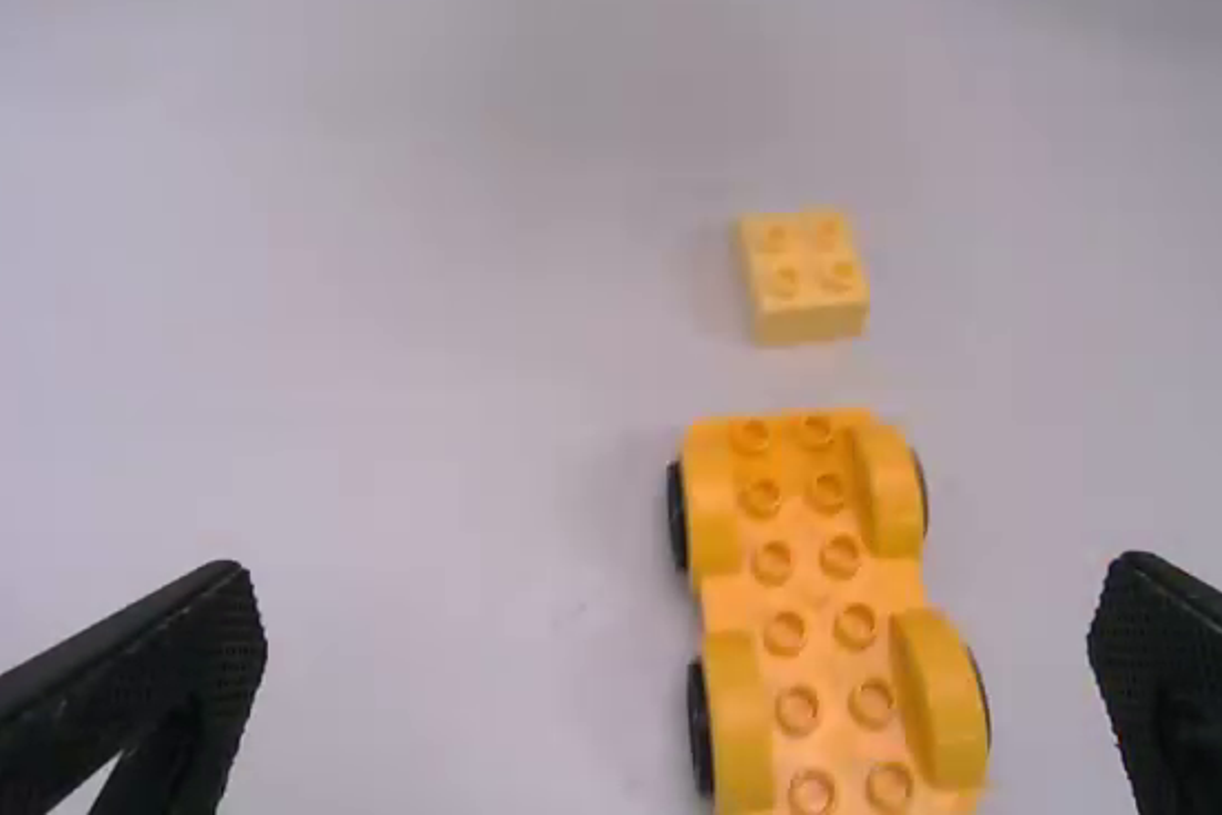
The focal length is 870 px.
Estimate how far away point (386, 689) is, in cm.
20.1
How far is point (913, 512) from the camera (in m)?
0.199
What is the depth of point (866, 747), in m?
0.174
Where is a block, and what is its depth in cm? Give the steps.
Location: (806, 289)
Edges: (793, 214), (814, 339)
Size in the image = sqrt((814 - 793)^2 + (339 - 214)^2) = 127 px
Actual size ≈ 3.9 cm
Distance from the camera = focal length * actual size / size in the image = 870 * 3.9 / 127 = 26.7 cm
